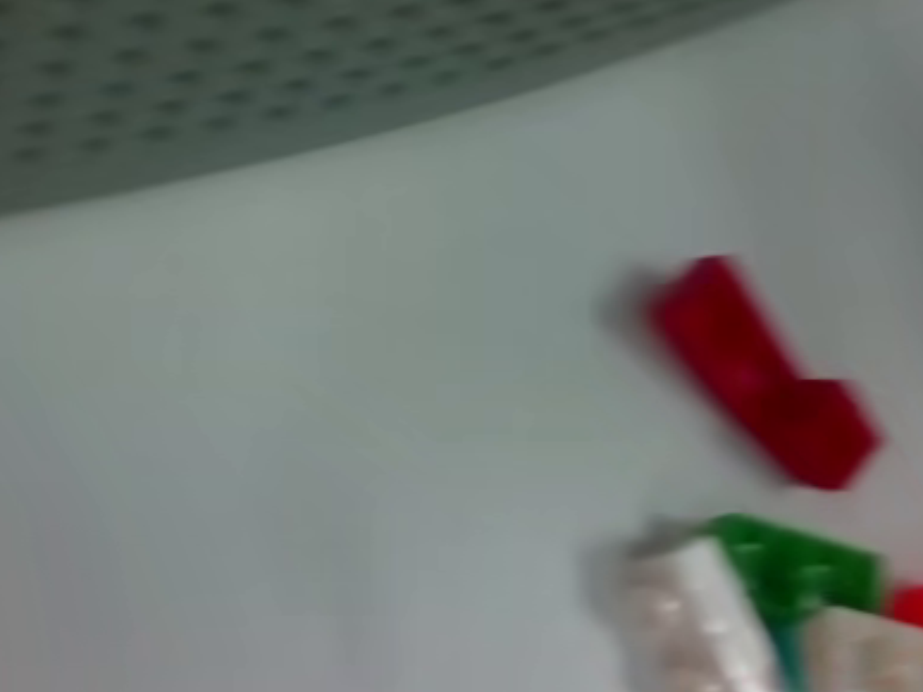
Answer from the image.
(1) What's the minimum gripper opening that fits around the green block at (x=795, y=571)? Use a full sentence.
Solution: To grasp the green block at (x=795, y=571), the gripper must open about 19 mm.
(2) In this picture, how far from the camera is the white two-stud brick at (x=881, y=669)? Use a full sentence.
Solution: From where the picture was taken, the white two-stud brick at (x=881, y=669) is about 262 mm away.
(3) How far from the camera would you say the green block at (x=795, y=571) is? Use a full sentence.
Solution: The green block at (x=795, y=571) appears at a camera distance of 272 mm.
